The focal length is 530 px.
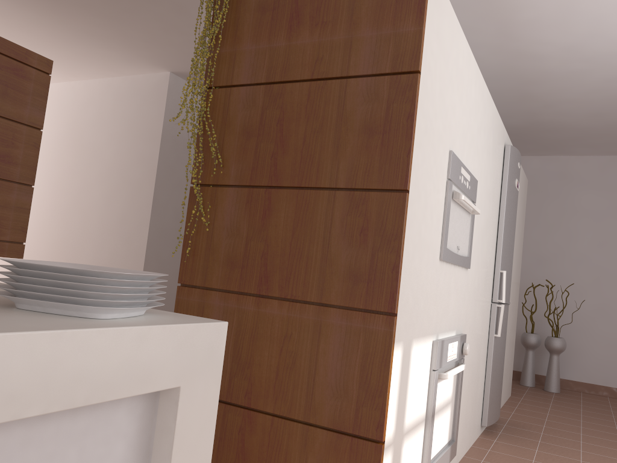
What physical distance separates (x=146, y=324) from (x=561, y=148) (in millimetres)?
5725

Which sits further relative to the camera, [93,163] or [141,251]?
[93,163]

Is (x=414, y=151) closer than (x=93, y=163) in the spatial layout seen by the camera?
Yes

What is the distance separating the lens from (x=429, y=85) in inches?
74.0

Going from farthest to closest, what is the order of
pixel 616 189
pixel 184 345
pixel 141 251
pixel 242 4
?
pixel 616 189, pixel 141 251, pixel 242 4, pixel 184 345

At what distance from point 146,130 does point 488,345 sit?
3.28 meters

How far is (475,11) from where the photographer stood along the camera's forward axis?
307 cm

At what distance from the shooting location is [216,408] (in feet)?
3.07

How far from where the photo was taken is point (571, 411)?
14.7ft

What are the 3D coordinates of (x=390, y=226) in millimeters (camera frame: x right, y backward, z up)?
(267, -1745, 15)

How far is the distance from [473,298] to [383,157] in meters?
1.44

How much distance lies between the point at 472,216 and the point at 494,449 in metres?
1.45

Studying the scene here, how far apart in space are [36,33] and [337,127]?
3338 mm

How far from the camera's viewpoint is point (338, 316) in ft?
5.86

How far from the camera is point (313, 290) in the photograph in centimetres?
184

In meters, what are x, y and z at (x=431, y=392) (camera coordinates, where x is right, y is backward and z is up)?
(0.49, -2.13, -0.64)

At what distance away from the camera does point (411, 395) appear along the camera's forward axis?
6.31ft

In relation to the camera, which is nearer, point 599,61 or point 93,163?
point 599,61

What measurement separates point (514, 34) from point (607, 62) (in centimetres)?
75

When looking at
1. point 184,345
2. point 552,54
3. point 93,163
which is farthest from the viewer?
point 93,163

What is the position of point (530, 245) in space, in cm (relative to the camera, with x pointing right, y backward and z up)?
(247, -594, -16)

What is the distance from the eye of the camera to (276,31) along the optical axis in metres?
2.05

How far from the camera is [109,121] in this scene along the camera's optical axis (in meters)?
4.89
